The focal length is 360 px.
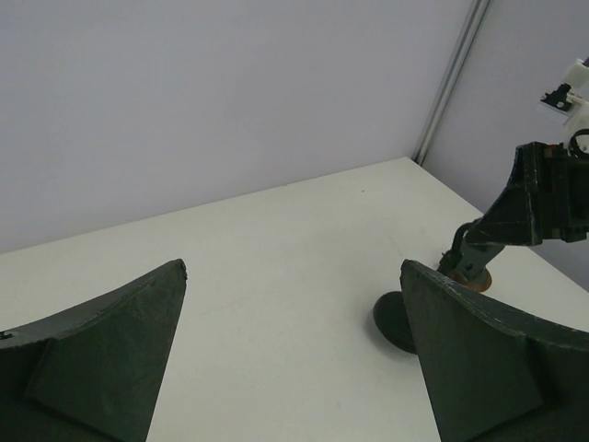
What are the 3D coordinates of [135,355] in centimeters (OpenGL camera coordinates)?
(-4.7, -3.8, -10.5)

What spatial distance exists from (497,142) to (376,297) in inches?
20.41

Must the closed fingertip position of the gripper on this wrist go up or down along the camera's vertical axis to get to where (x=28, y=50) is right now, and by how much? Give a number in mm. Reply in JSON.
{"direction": "up", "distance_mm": 240}

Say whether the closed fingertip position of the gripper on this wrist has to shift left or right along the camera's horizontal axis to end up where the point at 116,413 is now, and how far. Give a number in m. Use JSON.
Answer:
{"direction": "left", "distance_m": 0.046}

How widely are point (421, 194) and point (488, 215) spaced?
20.13 inches

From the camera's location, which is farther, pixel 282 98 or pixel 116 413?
pixel 282 98

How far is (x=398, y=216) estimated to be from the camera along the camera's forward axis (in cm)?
81.7

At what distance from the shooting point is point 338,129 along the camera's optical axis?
32.43 inches

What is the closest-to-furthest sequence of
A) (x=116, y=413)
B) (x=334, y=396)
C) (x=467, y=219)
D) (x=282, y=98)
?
(x=116, y=413) → (x=334, y=396) → (x=282, y=98) → (x=467, y=219)

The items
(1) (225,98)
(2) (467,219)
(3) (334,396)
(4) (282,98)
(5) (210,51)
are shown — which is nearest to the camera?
(3) (334,396)

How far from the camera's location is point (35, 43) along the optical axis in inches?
17.74

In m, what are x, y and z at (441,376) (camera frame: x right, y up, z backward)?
(0.045, -0.046, -0.110)

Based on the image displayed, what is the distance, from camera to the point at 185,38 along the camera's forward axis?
21.12 inches

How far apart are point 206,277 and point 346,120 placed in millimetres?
469

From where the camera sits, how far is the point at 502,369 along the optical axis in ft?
0.254

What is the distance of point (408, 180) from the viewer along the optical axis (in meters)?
0.939

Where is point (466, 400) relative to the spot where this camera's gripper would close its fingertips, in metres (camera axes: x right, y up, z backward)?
(0.046, -0.028, 0.055)

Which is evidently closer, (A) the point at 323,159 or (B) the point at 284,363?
(B) the point at 284,363

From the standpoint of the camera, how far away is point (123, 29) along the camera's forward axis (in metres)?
0.489

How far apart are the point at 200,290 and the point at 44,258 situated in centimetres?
26.9

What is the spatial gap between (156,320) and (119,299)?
0.024m

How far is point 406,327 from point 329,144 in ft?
1.512

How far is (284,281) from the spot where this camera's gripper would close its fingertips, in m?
0.492

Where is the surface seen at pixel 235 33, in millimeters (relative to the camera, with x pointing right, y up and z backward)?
(-98, 307, -570)

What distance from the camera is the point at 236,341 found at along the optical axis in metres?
0.539

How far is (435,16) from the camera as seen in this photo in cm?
76.1

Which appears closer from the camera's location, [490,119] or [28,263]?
[28,263]
